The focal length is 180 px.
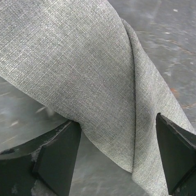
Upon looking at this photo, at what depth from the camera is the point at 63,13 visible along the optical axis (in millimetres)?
126

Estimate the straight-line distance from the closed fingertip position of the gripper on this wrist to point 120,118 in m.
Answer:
0.008

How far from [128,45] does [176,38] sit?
0.075m

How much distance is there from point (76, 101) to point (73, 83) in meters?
0.014

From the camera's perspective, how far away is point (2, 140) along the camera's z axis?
0.457 feet

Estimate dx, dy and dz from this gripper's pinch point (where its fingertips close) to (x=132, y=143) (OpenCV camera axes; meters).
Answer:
(0.016, 0.026, 0.017)

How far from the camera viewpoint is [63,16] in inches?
4.94

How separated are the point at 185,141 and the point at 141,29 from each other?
125 millimetres

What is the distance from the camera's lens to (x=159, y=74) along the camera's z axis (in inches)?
6.66

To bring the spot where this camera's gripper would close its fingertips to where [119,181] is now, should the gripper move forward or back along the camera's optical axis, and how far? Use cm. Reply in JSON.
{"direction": "forward", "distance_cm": 3.2}

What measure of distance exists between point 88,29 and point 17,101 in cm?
7.6

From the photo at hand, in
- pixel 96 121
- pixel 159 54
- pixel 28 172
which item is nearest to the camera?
pixel 28 172

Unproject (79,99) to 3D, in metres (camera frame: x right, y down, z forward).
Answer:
(-0.013, 0.001, 0.140)

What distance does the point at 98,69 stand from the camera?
14.1cm

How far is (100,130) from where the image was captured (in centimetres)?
15.2

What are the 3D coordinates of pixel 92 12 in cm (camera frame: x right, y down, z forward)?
(-0.4, -6.3, 13.2)

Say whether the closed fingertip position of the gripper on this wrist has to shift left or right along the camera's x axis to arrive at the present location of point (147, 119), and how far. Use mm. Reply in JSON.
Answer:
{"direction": "right", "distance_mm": 29}

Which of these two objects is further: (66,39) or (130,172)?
(130,172)

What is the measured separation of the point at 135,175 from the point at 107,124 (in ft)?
0.225

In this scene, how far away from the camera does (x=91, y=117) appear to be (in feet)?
0.479

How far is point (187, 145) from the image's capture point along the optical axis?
0.253ft

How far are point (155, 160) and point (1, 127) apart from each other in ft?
0.465

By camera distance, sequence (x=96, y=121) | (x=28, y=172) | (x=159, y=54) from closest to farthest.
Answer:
(x=28, y=172) < (x=96, y=121) < (x=159, y=54)

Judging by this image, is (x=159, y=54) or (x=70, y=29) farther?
(x=159, y=54)

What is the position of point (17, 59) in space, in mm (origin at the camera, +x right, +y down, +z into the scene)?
(-51, -25, 120)

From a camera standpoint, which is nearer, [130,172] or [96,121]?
[96,121]

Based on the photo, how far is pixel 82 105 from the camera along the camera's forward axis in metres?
0.142
